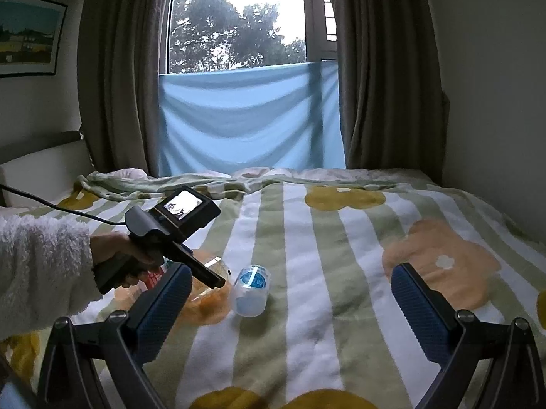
A gripper closing on the white bottle @ (x=251, y=289) needs an opening of about five centimetres.
Taking depth into account, the striped flowered blanket @ (x=329, y=281) and the white bottle @ (x=251, y=289) are fifteen centimetres apart.
Comparing the blue cloth @ (x=251, y=119) and the white bottle @ (x=251, y=289), the more distant object is the blue cloth.
